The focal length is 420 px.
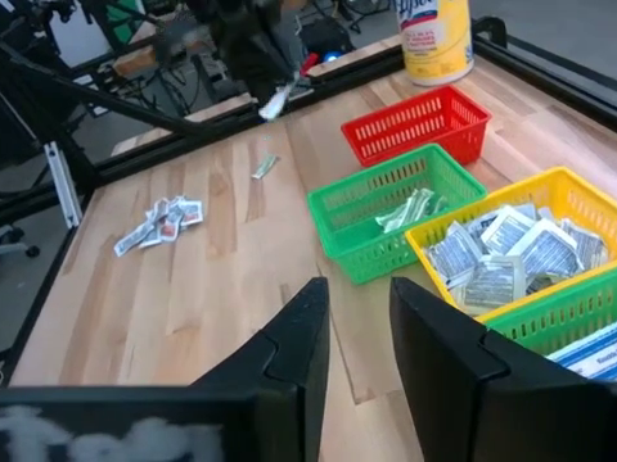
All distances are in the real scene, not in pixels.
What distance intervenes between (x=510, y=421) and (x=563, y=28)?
10.692 ft

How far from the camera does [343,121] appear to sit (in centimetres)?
67.2

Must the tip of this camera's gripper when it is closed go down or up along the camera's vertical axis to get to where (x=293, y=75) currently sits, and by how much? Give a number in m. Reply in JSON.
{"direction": "up", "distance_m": 0.170}

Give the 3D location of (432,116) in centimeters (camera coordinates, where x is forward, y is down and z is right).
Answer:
(54.0, -15.2, 16.4)

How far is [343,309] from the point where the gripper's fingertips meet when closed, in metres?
0.287

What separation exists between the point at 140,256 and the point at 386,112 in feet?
1.241

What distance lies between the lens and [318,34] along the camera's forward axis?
7.256 ft

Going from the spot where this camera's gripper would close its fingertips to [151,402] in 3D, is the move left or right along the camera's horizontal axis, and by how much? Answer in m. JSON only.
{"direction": "left", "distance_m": 0.029}

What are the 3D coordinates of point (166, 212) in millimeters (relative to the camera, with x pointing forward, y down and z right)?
(614, -27, -205)

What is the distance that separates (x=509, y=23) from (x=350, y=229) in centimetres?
318.4

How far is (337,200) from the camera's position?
45.3 cm

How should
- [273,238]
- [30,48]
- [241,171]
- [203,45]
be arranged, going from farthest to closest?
[30,48]
[241,171]
[273,238]
[203,45]

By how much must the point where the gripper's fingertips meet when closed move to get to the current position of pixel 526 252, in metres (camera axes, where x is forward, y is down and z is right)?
(0.196, -0.002, 0.148)

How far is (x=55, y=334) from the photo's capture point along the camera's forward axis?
0.507 meters

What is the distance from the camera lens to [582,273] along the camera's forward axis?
0.269 metres

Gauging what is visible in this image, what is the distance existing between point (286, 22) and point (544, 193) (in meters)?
0.291

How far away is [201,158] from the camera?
74.2 centimetres

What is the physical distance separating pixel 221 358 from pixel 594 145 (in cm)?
45.2

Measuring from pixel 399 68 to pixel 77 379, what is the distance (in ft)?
2.227

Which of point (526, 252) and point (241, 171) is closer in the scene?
point (526, 252)

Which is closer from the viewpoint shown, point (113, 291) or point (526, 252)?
point (526, 252)

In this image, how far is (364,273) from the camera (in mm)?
391

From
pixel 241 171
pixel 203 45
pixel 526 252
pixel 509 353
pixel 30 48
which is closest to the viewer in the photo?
pixel 509 353

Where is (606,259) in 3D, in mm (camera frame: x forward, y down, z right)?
(310, 22, 232)

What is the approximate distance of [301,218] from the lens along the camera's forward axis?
518 millimetres

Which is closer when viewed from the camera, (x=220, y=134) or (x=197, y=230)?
(x=197, y=230)

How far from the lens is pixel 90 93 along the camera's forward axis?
0.726 meters
